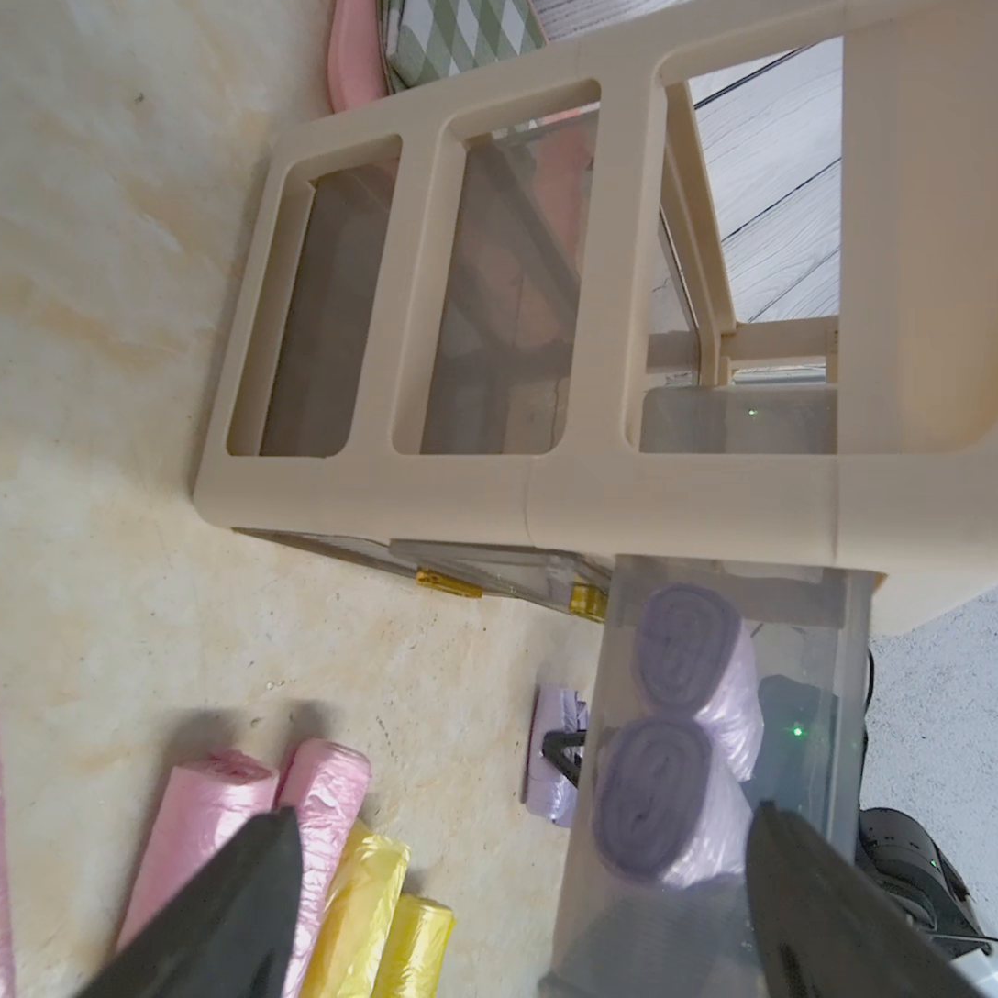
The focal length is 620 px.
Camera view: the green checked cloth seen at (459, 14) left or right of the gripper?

Left.

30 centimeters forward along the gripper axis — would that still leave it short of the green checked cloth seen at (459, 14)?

Yes.

